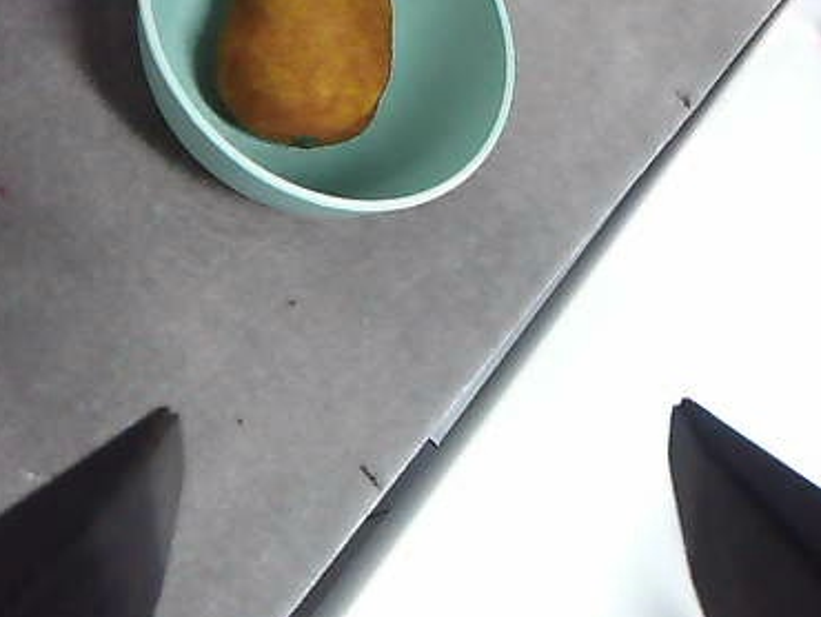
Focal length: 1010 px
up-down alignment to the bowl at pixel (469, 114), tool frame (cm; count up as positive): -2.0
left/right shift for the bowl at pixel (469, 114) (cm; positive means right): +1.2
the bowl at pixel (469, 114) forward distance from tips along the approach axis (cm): 21.0
